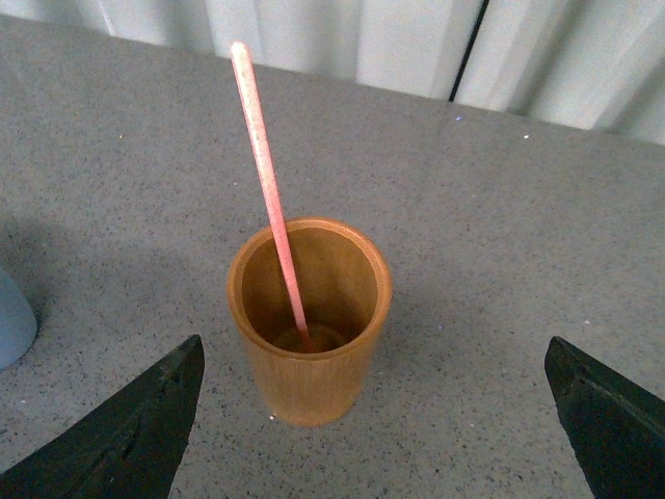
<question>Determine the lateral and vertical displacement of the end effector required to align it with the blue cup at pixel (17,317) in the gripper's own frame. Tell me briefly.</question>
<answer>Move the gripper 8.9 inches left and 4.3 inches down.</answer>
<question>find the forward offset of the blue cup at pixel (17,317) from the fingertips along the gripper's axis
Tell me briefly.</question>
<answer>I'd say 5.8 inches.</answer>
